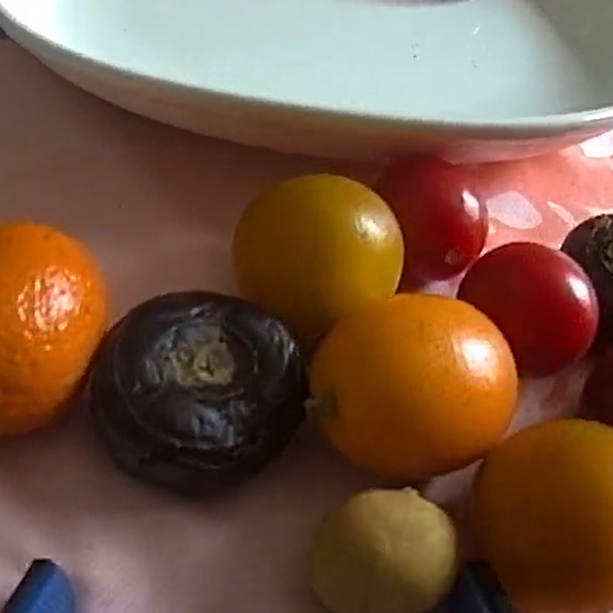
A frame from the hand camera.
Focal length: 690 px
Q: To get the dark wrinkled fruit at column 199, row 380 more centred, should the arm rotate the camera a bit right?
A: no
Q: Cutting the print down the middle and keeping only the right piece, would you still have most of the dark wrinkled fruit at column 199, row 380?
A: no
